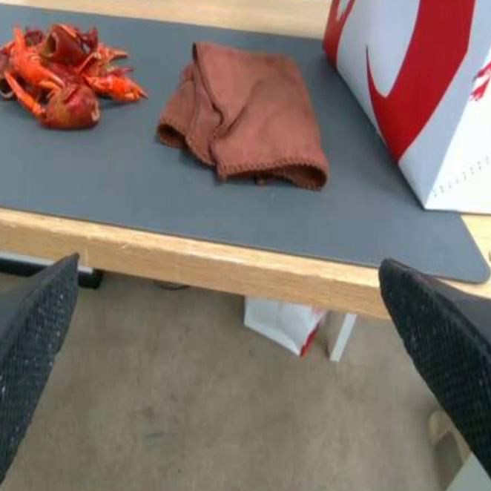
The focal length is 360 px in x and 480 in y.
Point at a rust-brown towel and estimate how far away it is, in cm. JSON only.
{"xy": [239, 109], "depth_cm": 32.1}
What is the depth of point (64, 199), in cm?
25.5
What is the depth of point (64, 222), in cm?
24.2
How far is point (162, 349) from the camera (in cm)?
105.6
